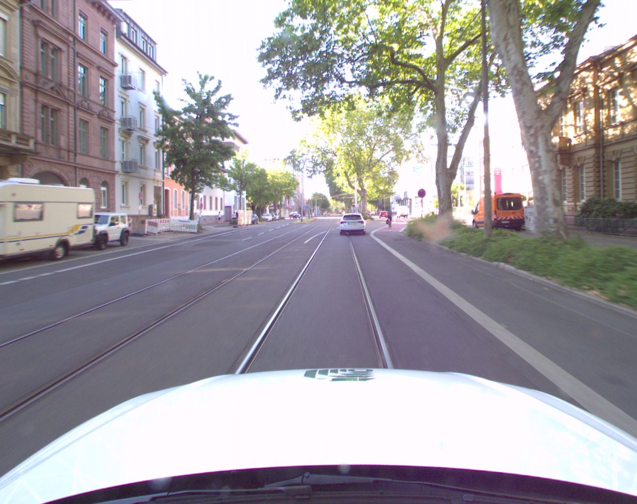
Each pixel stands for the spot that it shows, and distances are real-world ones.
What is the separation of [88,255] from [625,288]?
18.8 metres

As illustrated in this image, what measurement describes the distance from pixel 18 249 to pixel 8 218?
109cm

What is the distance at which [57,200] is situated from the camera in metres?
15.8

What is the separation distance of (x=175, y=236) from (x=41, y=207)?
15.6 meters

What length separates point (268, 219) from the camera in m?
76.6

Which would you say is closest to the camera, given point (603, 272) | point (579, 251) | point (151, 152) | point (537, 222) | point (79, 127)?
point (603, 272)

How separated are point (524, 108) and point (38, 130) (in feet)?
82.1

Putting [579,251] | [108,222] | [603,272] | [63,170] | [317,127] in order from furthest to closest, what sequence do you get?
[317,127], [63,170], [108,222], [579,251], [603,272]

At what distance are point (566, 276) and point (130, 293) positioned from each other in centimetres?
856

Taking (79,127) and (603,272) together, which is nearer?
(603,272)

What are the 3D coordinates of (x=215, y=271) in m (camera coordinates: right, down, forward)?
(-2.70, 0.46, 11.25)

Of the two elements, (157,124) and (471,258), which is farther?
(157,124)

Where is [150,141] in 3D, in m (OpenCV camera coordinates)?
(-15.39, -10.09, 38.40)

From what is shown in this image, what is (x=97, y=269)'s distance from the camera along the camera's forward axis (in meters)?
12.7

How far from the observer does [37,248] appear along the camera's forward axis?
49.4ft

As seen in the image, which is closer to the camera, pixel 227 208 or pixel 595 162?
pixel 595 162

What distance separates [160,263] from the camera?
543 inches

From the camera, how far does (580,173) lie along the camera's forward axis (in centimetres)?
2653

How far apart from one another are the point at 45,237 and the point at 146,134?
2499cm

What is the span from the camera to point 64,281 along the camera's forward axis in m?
10.7

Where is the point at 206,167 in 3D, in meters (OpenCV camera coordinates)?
(-9.31, -7.09, 35.03)

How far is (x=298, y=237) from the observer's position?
84.1 ft

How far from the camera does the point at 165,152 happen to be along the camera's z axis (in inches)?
1443
